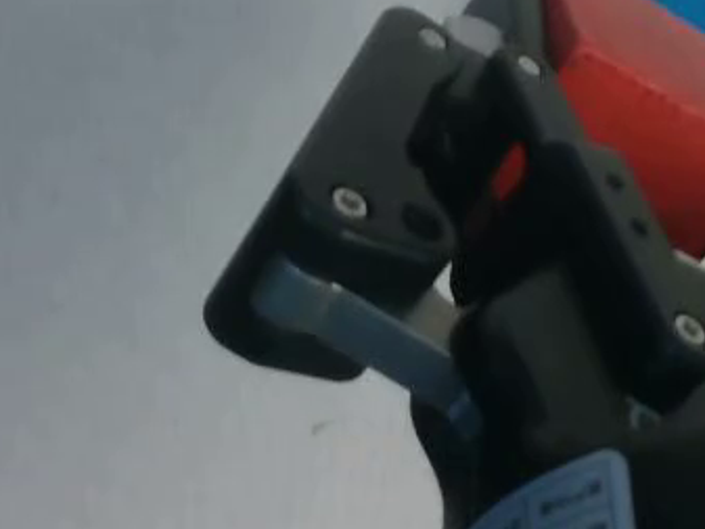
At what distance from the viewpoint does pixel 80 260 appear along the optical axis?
1.506ft

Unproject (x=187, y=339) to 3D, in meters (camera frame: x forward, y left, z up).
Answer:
(0.485, 0.061, -0.028)

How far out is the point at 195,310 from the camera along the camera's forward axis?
476 mm

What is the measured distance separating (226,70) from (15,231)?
3.84 inches

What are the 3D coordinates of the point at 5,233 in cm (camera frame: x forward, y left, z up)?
(45.0, 11.8, 1.1)

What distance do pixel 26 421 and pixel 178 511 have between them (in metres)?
0.078

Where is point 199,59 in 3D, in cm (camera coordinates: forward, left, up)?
(41.1, 4.8, 6.5)

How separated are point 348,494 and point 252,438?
53 mm

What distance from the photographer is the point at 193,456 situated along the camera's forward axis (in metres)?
0.525

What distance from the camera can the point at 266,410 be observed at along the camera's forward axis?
0.510 metres

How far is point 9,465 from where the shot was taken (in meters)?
0.522

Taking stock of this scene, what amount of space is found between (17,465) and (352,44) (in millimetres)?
230

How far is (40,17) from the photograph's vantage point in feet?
1.313

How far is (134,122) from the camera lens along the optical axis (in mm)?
424

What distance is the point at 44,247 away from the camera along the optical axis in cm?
45.5

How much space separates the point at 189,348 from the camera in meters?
0.488
